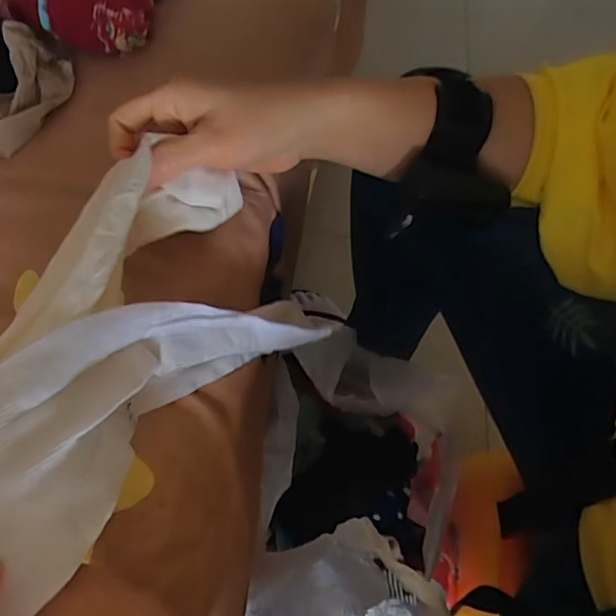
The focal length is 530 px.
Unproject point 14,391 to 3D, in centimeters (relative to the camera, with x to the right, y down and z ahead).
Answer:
(-11.1, 3.2, 18.3)

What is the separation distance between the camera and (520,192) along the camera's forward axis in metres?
0.391

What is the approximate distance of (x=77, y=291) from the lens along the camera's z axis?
22.1 centimetres

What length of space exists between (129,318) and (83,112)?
0.693ft

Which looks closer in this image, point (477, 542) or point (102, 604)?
point (102, 604)

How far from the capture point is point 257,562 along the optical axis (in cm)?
44.4

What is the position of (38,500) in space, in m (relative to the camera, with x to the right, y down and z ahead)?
(-0.095, 0.068, 0.173)

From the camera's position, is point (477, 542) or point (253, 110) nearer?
point (253, 110)

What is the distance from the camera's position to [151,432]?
288mm

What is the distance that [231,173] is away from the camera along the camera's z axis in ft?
1.054

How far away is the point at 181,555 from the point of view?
11.11 inches

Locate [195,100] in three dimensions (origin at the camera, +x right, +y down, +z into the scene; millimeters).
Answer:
(-67, -121, 298)

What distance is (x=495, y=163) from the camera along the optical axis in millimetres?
376

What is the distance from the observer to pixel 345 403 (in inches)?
26.16

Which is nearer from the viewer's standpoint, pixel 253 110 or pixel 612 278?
pixel 253 110

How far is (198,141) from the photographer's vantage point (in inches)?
11.67

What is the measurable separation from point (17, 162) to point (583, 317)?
443 mm

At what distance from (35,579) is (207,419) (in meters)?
0.152

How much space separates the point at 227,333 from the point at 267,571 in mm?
237

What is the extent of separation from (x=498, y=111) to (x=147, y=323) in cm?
27.5

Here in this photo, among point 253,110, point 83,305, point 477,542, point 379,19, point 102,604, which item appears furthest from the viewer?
point 379,19

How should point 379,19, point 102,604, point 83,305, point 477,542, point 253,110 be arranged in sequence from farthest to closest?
point 379,19
point 477,542
point 253,110
point 83,305
point 102,604

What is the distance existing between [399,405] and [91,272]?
490 mm
